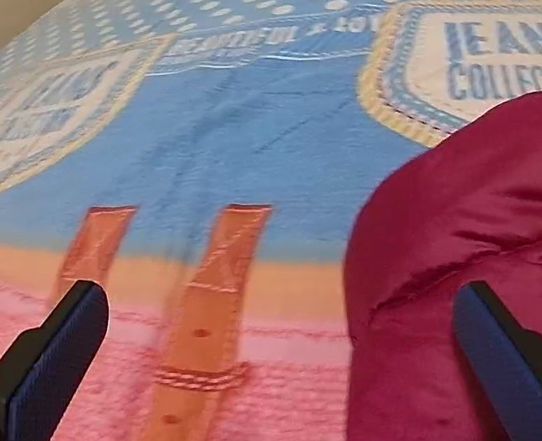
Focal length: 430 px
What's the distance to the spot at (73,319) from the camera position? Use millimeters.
92mm
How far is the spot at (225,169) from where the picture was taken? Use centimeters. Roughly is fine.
33cm
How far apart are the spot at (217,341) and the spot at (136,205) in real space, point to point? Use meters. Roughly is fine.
0.14m
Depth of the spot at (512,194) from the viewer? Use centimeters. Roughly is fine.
11cm
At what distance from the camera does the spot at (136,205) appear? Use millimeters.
321mm
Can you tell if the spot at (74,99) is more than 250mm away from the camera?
Yes
